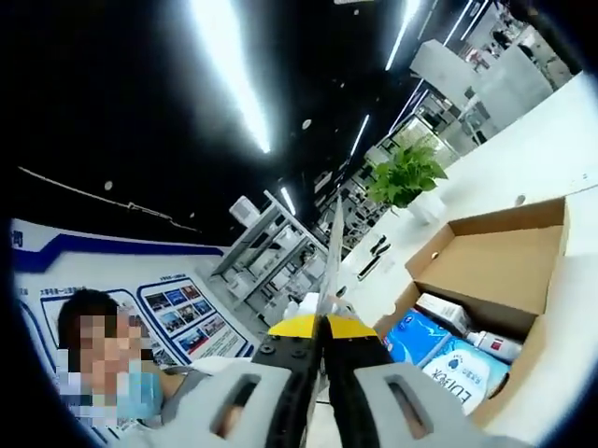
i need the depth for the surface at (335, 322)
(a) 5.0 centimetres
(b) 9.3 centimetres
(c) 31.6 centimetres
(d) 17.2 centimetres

b

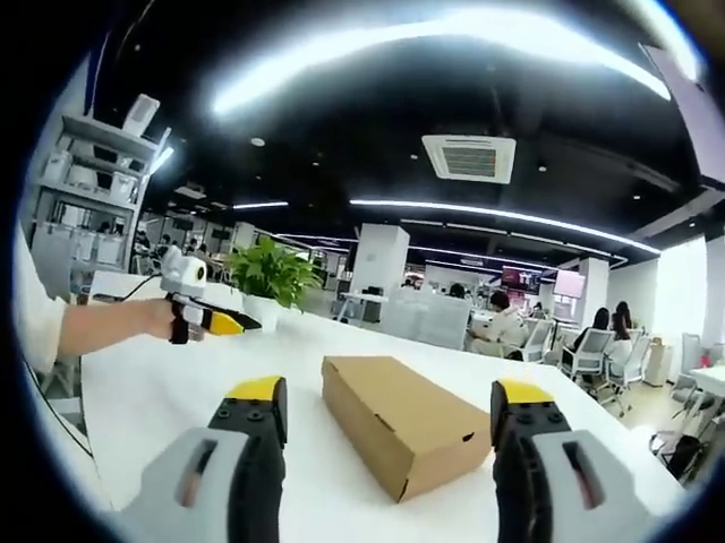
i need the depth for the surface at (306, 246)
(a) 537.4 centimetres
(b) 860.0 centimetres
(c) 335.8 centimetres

a

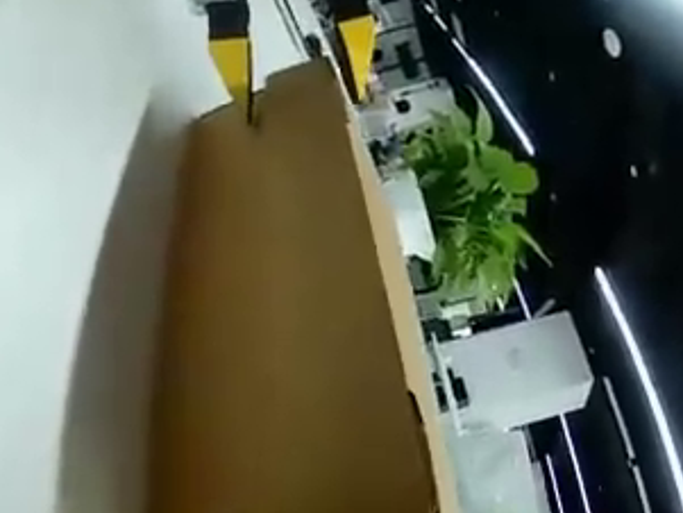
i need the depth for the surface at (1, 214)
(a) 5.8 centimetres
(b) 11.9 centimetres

b

